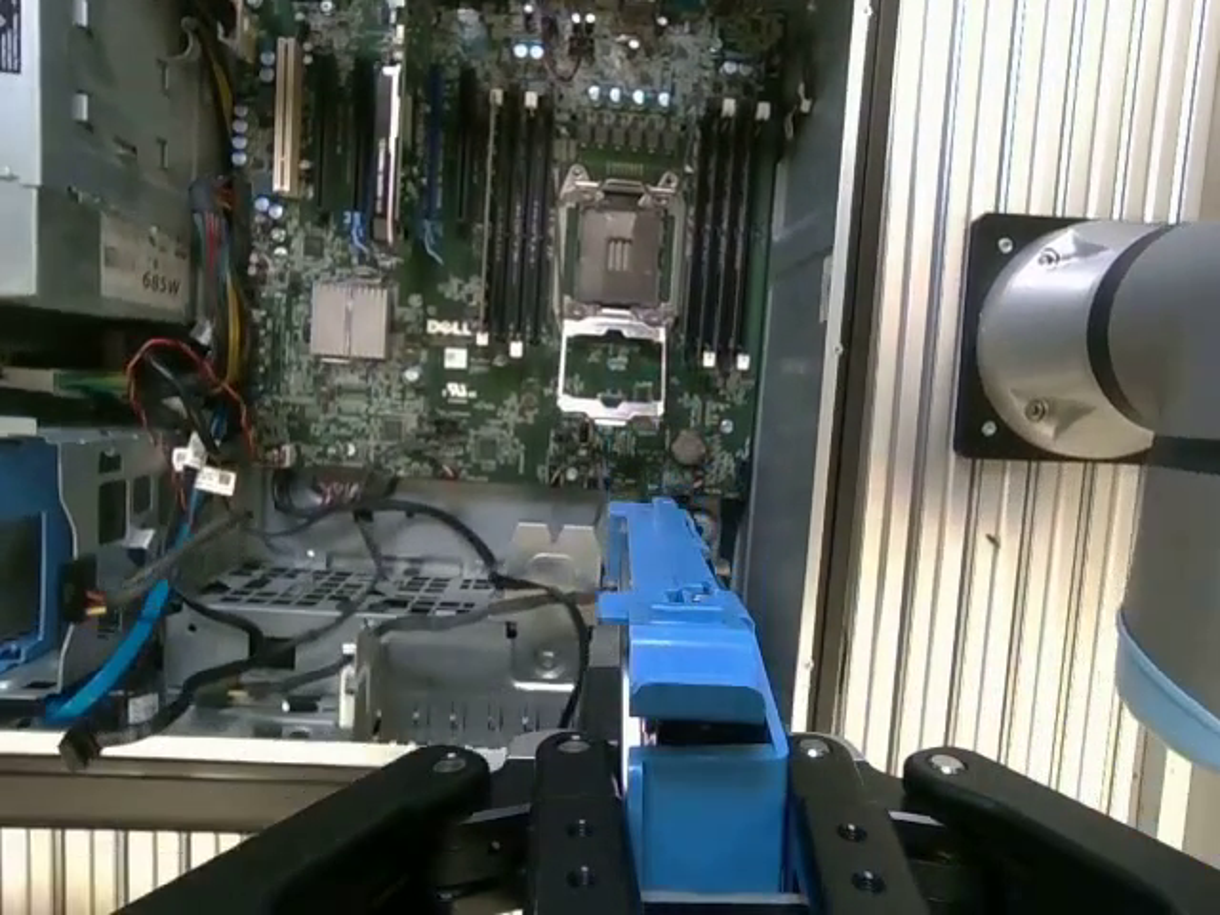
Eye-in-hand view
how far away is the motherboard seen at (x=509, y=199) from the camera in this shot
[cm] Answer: 45.3
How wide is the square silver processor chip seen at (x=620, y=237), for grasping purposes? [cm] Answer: 4.9
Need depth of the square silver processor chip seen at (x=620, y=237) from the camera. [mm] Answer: 459
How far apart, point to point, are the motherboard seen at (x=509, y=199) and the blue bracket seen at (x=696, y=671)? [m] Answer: 0.398
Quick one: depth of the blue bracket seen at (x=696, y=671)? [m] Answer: 0.112
